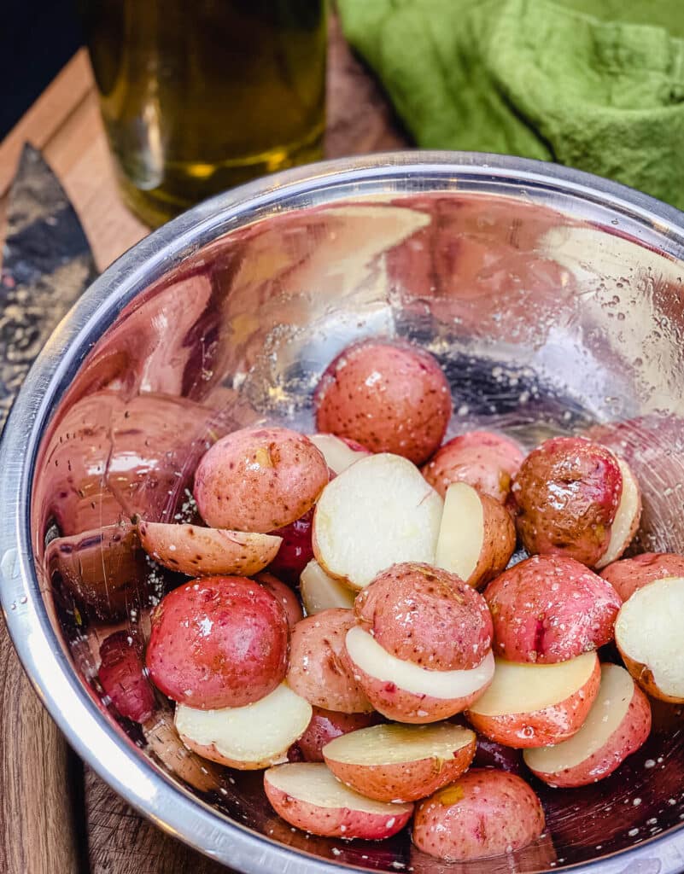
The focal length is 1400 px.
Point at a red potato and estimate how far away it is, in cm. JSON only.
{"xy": [401, 759], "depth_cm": 43.8}
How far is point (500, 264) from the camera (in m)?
0.576
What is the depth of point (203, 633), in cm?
45.4
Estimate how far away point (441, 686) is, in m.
0.439
